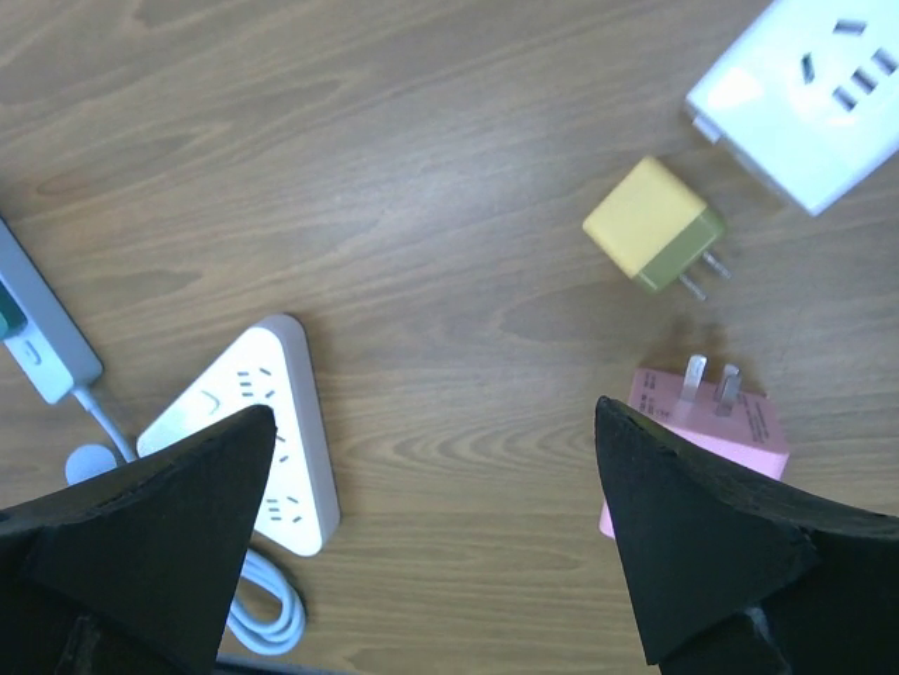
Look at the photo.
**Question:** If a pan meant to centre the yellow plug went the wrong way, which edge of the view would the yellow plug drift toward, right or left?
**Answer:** right

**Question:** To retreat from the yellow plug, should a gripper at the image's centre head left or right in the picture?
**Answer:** left

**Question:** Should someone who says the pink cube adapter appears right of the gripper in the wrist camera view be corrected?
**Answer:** no

